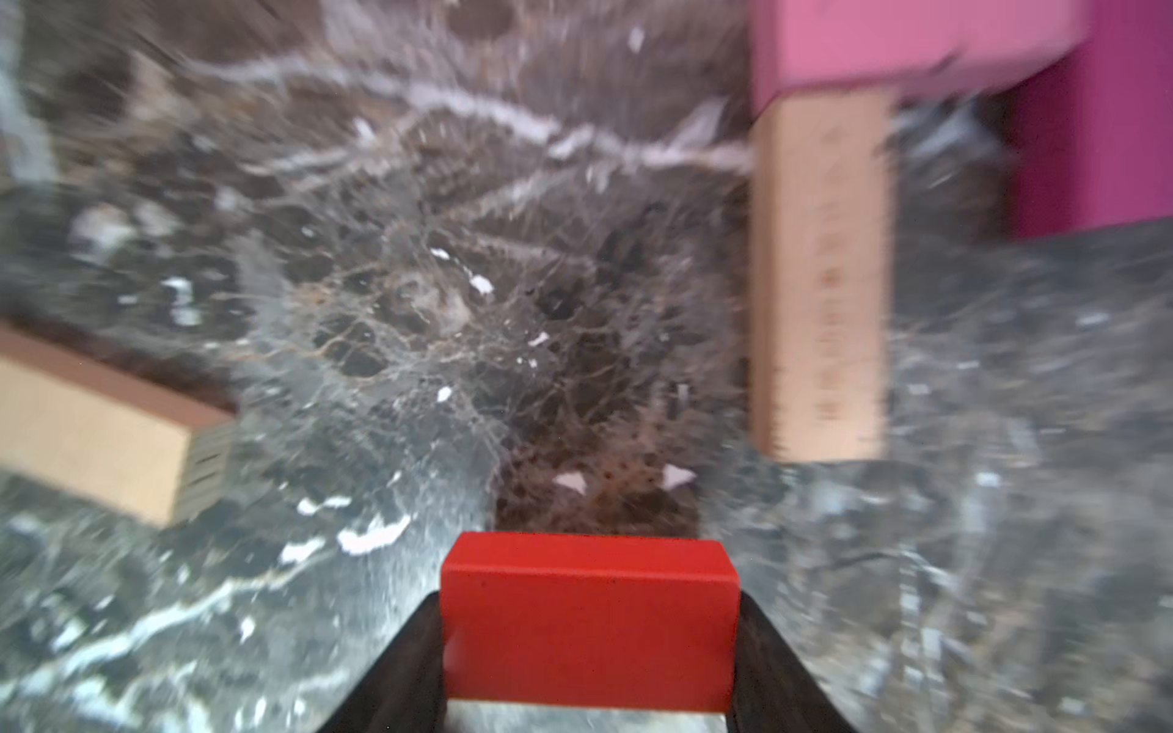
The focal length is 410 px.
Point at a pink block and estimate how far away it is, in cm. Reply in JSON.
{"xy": [1069, 176], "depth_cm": 8.9}
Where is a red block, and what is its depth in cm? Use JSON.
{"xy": [584, 622], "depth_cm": 8.3}
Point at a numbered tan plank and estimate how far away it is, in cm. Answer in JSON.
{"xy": [820, 215], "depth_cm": 9.0}
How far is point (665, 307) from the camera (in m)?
0.107
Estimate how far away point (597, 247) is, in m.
0.105
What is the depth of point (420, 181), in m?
0.104
